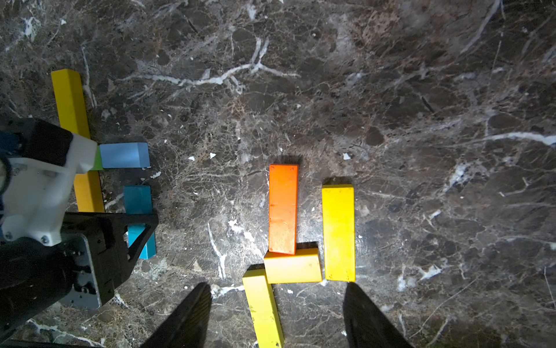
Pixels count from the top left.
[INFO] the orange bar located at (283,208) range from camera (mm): 203
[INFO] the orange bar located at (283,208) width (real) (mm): 30
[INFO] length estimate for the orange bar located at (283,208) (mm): 89
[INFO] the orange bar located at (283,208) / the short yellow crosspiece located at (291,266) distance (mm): 60
